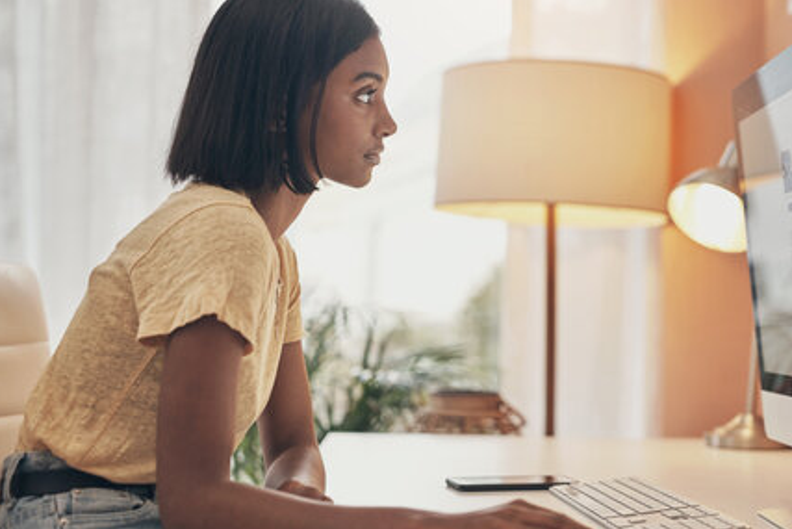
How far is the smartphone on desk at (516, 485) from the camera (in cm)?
120.7
